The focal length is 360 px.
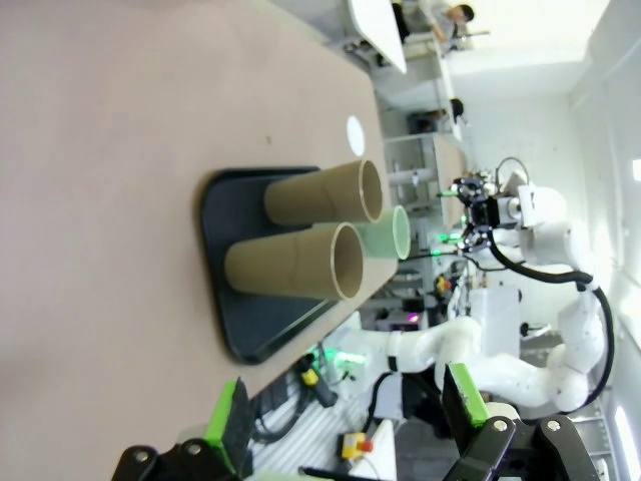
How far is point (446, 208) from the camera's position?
2.153 metres

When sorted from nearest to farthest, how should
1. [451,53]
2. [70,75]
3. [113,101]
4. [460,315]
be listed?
[70,75]
[113,101]
[460,315]
[451,53]

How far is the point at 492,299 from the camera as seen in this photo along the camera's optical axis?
227.1 centimetres

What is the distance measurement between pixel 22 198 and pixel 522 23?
4284 mm

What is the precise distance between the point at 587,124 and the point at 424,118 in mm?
2190

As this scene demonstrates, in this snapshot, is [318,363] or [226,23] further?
[318,363]

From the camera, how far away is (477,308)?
2363 millimetres

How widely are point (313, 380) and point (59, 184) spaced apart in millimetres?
698

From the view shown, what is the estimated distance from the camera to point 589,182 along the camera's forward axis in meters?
3.826

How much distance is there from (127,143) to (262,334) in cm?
31.4

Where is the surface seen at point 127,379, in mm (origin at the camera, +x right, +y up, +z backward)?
(-194, -133, -313)

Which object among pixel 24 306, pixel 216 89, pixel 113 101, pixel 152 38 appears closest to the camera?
pixel 24 306

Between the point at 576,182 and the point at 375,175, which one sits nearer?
the point at 375,175

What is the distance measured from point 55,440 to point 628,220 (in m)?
4.562

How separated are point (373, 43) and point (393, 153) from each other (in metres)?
2.710

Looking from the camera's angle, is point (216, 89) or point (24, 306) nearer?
point (24, 306)

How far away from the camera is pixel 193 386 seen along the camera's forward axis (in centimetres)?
38.8

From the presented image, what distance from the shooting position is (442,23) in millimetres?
2897

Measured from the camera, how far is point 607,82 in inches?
110.96

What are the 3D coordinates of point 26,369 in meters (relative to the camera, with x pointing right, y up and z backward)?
(-0.248, -0.103, -0.220)

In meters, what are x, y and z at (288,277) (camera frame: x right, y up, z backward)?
(-0.036, -0.033, -0.393)

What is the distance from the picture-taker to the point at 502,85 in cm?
359.8

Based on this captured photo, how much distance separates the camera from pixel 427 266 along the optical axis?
2.233m
